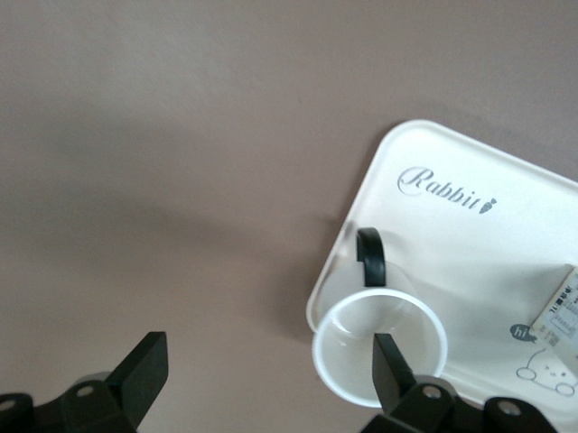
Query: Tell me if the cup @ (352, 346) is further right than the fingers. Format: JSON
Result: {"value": true}
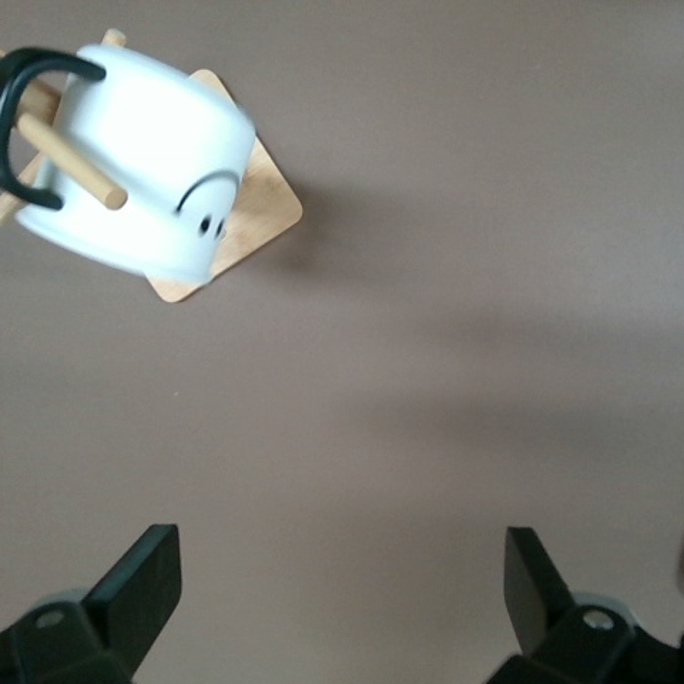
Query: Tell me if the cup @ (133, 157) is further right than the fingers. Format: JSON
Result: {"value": false}
